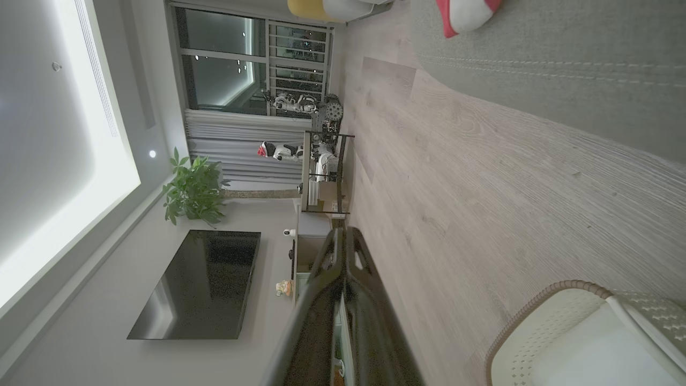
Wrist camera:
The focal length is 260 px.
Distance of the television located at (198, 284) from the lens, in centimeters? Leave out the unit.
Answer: 219.0
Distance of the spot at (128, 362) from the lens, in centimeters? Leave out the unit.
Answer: 170.5
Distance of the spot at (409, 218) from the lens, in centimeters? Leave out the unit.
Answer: 121.7
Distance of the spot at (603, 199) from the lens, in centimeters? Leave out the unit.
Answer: 43.3
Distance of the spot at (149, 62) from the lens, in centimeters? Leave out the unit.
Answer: 324.4
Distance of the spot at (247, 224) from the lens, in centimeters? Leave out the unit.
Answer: 298.2
